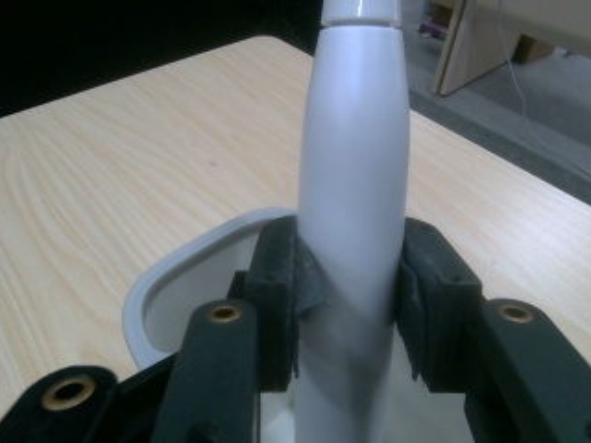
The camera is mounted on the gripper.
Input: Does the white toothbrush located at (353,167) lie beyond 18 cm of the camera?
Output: No
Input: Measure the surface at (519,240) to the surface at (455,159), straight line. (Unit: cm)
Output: Around 9 cm.
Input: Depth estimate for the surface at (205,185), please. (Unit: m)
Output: Approximately 0.32 m.
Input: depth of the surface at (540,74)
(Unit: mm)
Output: Its depth is about 1625 mm.
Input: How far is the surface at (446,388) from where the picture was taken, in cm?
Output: Somewhere near 8 cm.
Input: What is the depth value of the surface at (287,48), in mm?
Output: Its depth is about 482 mm.
